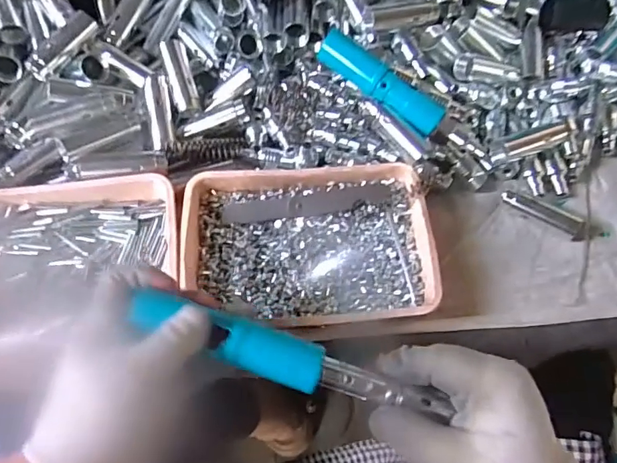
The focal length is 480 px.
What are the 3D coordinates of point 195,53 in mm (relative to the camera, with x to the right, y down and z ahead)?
(-112, -175, 476)

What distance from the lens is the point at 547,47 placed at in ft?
1.642

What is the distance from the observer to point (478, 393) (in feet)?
0.877

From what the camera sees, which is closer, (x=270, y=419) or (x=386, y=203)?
(x=386, y=203)

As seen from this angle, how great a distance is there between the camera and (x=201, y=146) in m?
0.453

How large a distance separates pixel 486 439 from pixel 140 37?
467 millimetres

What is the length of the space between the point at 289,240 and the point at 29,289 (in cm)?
21.8

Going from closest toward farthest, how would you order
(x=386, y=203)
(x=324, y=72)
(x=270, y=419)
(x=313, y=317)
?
(x=313, y=317) < (x=386, y=203) < (x=324, y=72) < (x=270, y=419)

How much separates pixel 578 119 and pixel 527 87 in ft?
0.193

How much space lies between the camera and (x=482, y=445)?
26.2cm

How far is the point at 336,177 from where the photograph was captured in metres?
0.424

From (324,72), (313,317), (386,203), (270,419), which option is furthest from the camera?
(270,419)

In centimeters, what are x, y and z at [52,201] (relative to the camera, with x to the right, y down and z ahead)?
(-22.0, -2.6, 41.1)

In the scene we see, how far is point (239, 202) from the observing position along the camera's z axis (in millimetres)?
419

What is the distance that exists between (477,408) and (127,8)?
0.460m

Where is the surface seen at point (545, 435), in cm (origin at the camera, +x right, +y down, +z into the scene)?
(13.5, 11.6, 26.7)

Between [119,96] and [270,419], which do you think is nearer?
[119,96]

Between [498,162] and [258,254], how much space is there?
9.38 inches

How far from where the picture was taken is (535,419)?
0.265 metres

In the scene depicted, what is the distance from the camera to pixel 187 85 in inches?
17.54

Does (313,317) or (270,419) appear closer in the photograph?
(313,317)

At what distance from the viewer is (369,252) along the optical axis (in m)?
0.408

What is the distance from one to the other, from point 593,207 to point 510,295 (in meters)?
0.134
